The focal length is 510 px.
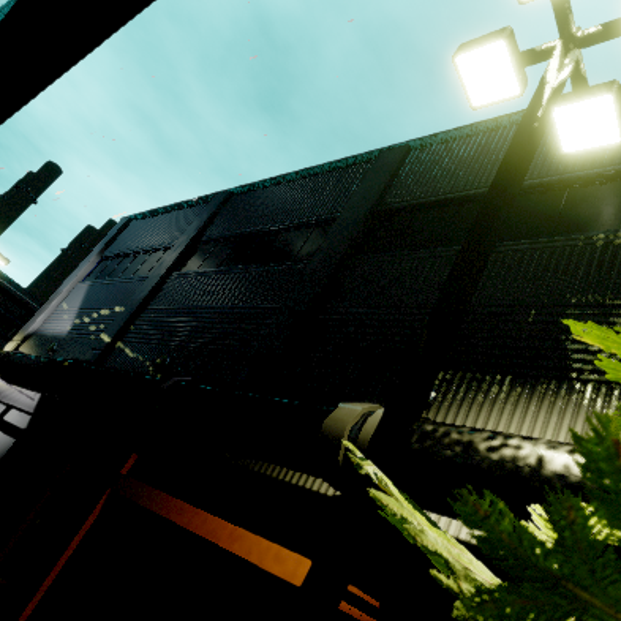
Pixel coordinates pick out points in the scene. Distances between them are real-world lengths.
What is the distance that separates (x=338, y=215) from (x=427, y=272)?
4438 millimetres

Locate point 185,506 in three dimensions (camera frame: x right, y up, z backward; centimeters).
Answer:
(-158, -252, -641)

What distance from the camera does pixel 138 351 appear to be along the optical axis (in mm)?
15166

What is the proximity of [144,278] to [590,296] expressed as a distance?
50.8 feet

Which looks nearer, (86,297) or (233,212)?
(233,212)

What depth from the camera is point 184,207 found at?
22.1 metres

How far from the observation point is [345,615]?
244 inches

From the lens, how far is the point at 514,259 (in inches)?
348

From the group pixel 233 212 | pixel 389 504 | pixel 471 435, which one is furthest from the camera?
pixel 233 212

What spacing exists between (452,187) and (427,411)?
19.7ft

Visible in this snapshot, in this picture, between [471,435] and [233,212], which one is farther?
[233,212]

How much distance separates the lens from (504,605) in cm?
41

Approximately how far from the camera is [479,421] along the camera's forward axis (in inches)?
276

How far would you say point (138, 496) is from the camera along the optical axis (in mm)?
7114

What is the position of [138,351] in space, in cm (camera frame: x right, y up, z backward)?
(-497, -126, -1517)

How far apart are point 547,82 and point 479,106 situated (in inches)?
55.7

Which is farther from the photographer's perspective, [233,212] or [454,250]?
[233,212]

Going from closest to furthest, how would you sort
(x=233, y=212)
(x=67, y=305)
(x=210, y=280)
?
(x=210, y=280) → (x=233, y=212) → (x=67, y=305)

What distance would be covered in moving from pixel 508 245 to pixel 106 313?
14593 mm

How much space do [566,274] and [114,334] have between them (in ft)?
44.1

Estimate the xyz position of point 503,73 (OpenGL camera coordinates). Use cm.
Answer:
(219, 265, -580)

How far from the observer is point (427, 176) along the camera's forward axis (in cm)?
1253

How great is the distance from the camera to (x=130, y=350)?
15560 millimetres
